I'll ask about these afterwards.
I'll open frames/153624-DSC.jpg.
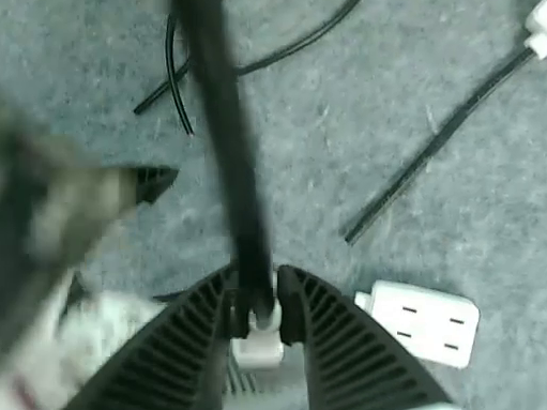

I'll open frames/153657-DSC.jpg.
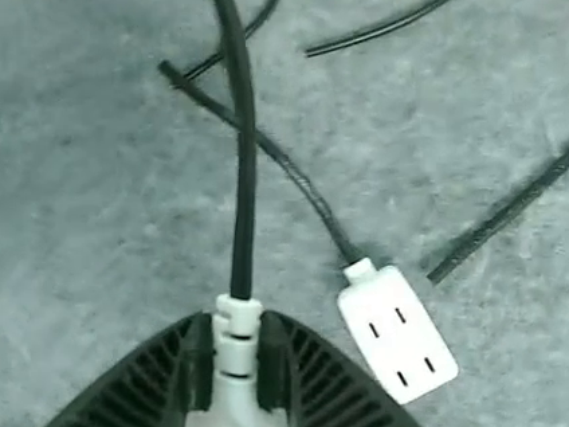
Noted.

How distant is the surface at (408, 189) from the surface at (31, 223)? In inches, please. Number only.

6.7

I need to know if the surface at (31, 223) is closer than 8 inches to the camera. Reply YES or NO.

NO

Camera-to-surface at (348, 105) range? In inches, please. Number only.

10.0

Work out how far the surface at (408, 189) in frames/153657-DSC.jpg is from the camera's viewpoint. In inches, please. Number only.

9.9

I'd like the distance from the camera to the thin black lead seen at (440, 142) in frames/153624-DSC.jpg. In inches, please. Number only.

9.1

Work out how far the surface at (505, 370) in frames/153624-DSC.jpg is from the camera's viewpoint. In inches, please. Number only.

9.0

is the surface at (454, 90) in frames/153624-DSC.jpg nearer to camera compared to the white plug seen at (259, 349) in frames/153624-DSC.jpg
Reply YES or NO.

NO

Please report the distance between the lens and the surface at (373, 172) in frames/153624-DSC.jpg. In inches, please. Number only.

9.4

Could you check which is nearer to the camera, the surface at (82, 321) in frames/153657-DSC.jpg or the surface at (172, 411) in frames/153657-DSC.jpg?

surface at (172, 411) in frames/153657-DSC.jpg

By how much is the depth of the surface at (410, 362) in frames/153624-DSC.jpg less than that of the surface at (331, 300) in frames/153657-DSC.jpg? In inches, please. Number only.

6.5

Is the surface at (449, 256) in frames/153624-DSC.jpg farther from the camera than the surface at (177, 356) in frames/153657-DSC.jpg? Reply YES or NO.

YES

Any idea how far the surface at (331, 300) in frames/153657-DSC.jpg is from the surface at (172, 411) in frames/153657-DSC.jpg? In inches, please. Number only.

6.3

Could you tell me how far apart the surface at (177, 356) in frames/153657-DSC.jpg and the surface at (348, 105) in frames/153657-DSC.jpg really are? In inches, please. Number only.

6.6

